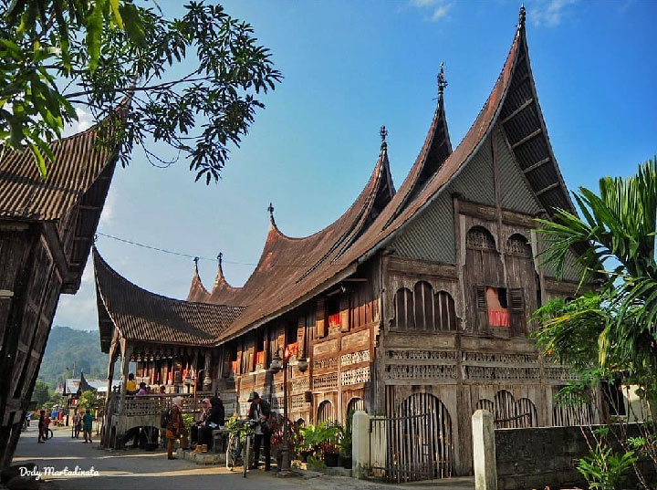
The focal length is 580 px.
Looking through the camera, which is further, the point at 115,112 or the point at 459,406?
the point at 459,406

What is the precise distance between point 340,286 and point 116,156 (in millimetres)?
4978

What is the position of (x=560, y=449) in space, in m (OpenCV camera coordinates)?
(3.34, 2.94, 8.41)

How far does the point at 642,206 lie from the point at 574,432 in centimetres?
412

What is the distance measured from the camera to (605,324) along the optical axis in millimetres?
6238

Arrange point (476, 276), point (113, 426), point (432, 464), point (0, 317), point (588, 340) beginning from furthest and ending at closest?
point (113, 426) → point (476, 276) → point (432, 464) → point (0, 317) → point (588, 340)

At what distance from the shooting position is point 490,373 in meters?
11.5

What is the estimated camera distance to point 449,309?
11578 millimetres

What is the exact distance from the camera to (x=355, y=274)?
37.9 ft

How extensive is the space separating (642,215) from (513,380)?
649 cm

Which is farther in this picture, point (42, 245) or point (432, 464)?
point (432, 464)

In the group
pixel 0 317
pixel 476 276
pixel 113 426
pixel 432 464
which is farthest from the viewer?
pixel 113 426

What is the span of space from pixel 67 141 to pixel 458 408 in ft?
28.4

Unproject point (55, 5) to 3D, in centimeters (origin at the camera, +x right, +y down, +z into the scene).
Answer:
(-158, -139, 337)

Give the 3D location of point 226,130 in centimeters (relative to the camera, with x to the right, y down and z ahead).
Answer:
(-129, -146, 740)

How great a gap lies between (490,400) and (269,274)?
12317 millimetres

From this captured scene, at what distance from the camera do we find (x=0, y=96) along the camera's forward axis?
3.45 m

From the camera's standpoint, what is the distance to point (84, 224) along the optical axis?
39.9ft

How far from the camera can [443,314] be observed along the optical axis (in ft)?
37.7

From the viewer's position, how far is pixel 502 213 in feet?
42.2

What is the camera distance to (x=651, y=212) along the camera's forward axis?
19.8 feet

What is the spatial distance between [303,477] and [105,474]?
3.45 m

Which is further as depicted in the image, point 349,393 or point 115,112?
point 349,393
